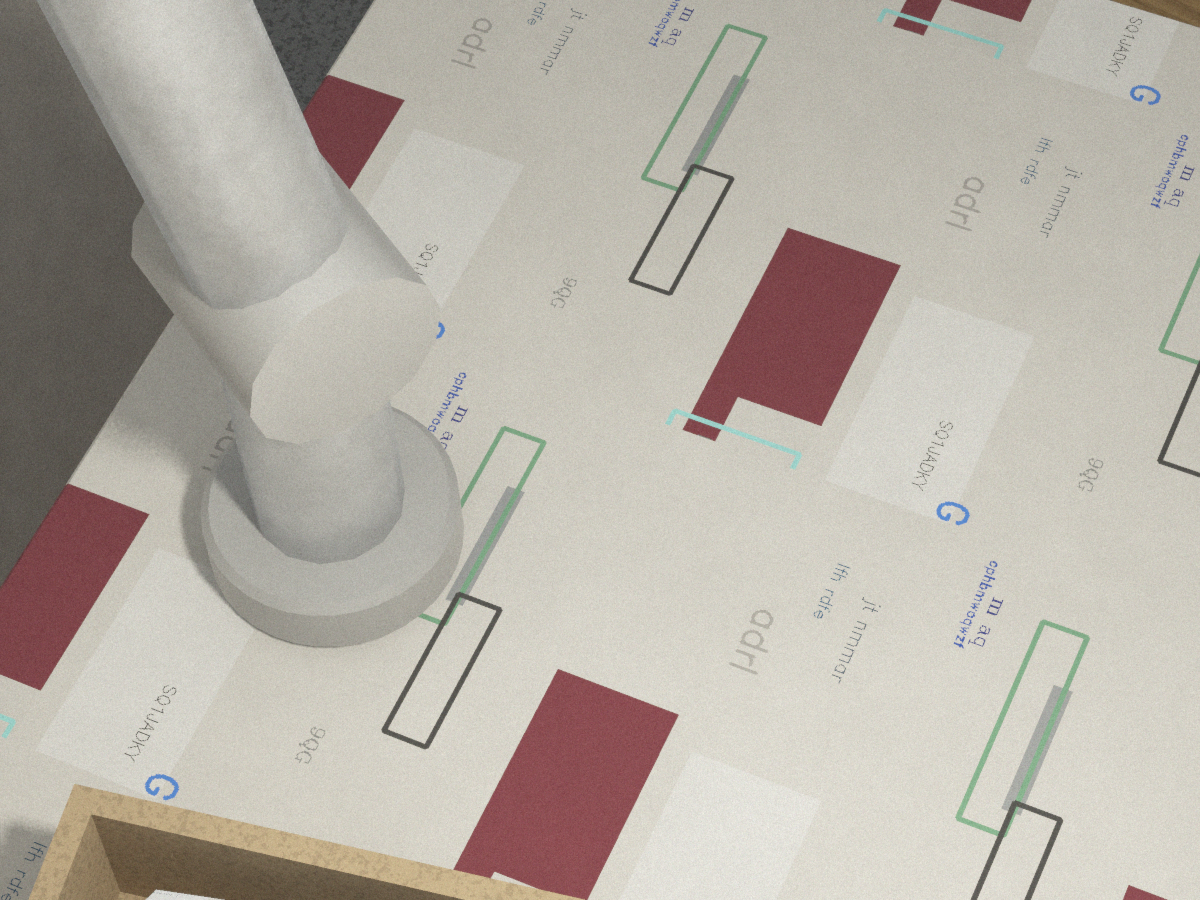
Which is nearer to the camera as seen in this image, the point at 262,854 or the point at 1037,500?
the point at 262,854

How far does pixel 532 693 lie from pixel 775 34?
1.281 feet

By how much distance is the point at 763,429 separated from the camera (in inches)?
57.73

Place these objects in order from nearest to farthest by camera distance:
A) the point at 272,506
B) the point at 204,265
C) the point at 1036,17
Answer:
the point at 204,265 → the point at 272,506 → the point at 1036,17

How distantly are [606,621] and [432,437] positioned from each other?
0.11m

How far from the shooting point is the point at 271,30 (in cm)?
257.9

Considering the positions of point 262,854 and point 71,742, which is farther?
point 71,742

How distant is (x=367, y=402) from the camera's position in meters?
1.28

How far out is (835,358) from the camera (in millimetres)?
1487

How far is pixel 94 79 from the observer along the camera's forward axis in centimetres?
110.5

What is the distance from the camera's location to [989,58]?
1.58 metres

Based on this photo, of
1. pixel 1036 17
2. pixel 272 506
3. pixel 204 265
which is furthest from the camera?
pixel 1036 17

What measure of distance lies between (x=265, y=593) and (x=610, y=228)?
0.27 meters

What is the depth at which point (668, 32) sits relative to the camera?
1.60 m

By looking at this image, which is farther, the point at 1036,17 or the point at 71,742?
the point at 1036,17

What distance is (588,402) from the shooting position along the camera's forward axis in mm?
1478

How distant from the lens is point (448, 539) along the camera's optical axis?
4.604ft

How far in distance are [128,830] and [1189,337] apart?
0.54 meters

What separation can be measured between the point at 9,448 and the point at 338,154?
52.5 cm

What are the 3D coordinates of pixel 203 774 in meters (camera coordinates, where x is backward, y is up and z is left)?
(-1.380, -0.140, 0.171)

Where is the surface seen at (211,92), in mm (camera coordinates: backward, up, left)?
(-1114, 125, 135)

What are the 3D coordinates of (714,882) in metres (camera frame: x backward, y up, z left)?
(-1.342, -0.182, -0.048)

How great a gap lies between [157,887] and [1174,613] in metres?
0.46
